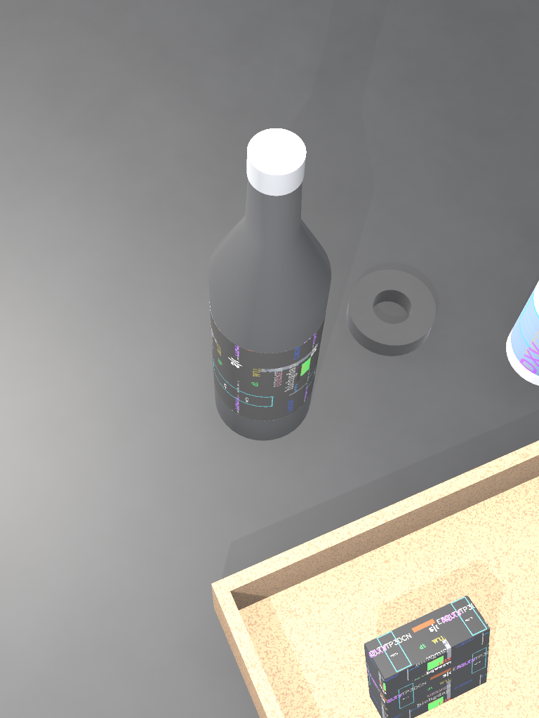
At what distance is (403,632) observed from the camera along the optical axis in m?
0.594

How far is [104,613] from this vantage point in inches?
26.06

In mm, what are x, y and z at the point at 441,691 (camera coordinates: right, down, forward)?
(114, 219, 616)

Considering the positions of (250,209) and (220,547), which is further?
(220,547)

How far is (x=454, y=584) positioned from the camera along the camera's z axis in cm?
67.5

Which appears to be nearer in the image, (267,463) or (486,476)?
(486,476)

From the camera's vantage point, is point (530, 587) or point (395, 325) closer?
point (530, 587)

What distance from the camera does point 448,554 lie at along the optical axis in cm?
68.5

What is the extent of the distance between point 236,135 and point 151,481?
33.9 centimetres

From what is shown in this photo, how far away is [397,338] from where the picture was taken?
0.746m

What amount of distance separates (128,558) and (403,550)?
202 millimetres

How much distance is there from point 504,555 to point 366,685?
14.0cm

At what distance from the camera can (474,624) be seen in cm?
59.2

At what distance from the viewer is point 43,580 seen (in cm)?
67.1

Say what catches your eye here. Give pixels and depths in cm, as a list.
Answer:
- box (428, 660): 58.2 cm
- bottle (268, 297): 54.4 cm

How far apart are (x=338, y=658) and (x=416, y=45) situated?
1.928 ft

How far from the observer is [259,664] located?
0.577 metres

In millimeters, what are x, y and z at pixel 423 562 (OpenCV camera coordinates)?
(112, 149, 682)
